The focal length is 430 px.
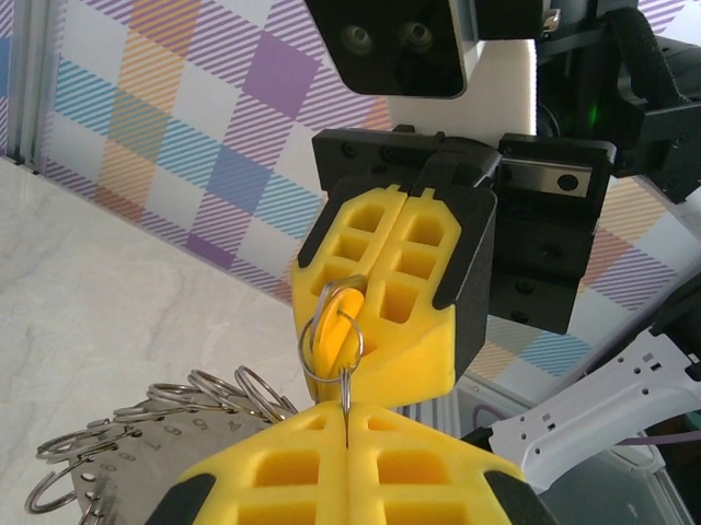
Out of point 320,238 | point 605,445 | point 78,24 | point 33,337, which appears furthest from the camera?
point 78,24

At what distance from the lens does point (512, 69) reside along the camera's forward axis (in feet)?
0.418

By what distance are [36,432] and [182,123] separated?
0.456 meters

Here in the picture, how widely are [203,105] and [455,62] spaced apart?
0.603 m

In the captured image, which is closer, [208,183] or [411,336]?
[411,336]

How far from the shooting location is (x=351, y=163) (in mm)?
161

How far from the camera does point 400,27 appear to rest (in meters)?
0.111

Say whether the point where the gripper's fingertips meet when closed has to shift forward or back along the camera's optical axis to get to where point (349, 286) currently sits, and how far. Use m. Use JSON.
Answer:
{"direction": "forward", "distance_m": 0.018}

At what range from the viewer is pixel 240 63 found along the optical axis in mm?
600

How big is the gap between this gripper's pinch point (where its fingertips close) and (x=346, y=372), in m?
0.015

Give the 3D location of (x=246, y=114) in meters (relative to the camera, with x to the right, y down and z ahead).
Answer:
(-0.144, -0.221, 0.633)

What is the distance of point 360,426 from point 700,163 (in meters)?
0.211

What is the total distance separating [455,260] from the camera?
11.4 centimetres

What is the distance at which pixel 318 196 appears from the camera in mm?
679

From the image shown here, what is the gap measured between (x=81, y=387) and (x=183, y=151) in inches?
15.22

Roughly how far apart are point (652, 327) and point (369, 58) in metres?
0.391

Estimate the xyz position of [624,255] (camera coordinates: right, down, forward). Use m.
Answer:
(0.428, -0.013, 0.650)

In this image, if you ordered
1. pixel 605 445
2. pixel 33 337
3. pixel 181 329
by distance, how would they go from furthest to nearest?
1. pixel 181 329
2. pixel 33 337
3. pixel 605 445

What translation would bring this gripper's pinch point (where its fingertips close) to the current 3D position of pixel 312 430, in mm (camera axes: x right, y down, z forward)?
(-7, -5, -15)

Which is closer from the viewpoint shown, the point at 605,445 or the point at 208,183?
the point at 605,445

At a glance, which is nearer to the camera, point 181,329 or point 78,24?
point 181,329

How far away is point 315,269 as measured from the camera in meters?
0.126

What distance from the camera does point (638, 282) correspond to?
66.7 cm

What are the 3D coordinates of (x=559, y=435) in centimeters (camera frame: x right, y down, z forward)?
(20.0, 16.0, 39.7)

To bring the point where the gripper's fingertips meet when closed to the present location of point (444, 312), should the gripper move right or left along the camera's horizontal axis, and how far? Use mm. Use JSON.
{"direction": "right", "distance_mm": 24}

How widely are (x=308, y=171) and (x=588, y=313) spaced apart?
1.682ft

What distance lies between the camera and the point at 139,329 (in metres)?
0.531
